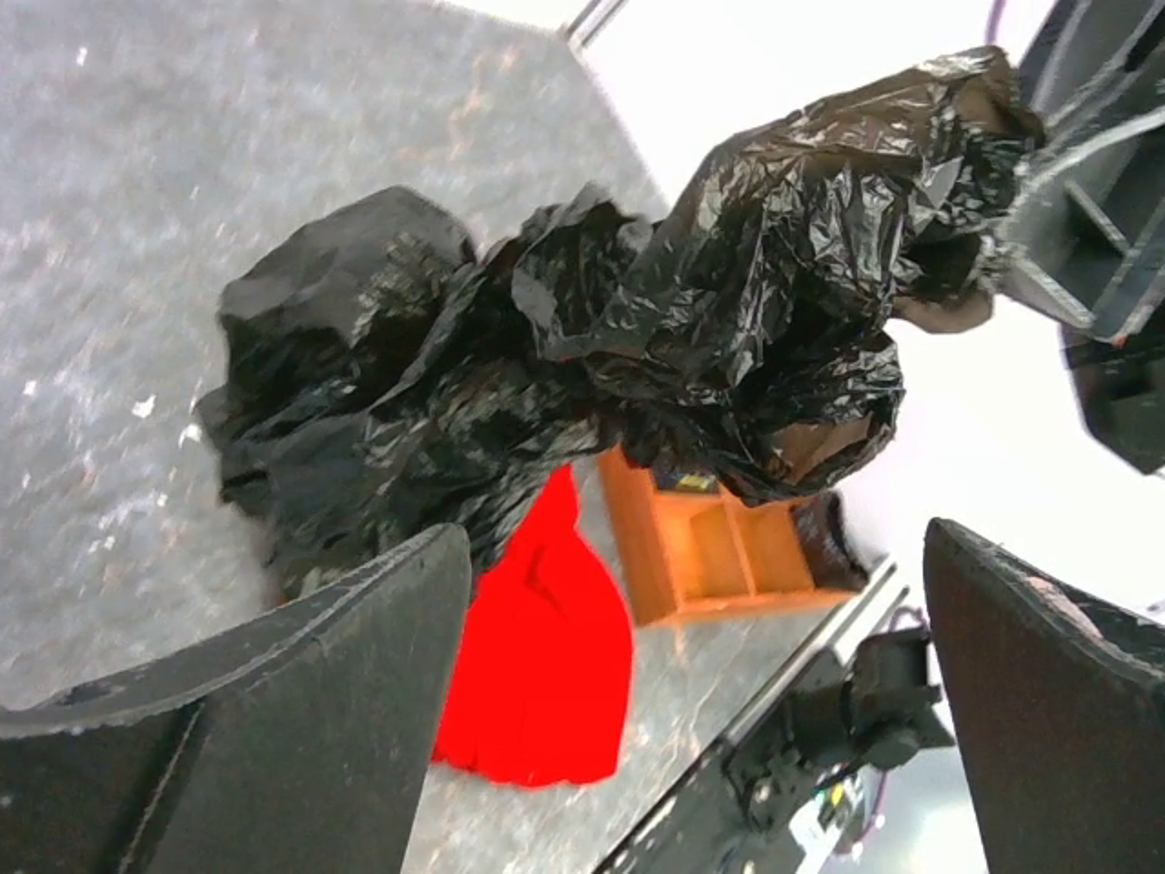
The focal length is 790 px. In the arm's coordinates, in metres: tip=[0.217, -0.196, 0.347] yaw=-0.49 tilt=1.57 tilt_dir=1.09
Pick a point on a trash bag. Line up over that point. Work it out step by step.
Trash bag: pixel (441, 368)
Going straight down, the gripper lands at: (176, 844)
Error right in the picture ~ -0.034 m (as if seen from straight overhead; perspective puts the point's pixel right of the landing spot)
Error up in the picture ~ 0.069 m
Picture right, in the arm's axes = (cos(yaw), sin(yaw)) = (cos(-0.49), sin(-0.49)) = (0.882, -0.471)
Picture up, in the arm's axes = (-sin(yaw), cos(yaw)) = (0.471, 0.882)
Move = error right * picture right + error up * picture up = -0.034 * (0.882, -0.471) + 0.069 * (0.471, 0.882) = (0.003, 0.077) m
Goal = tip + move = (0.217, -0.196) + (0.003, 0.077) = (0.220, -0.119) m
Length of the move = sqrt(0.003**2 + 0.077**2) = 0.077 m
Lined up already (within 0.02 m)? 0.077 >= 0.02, so no
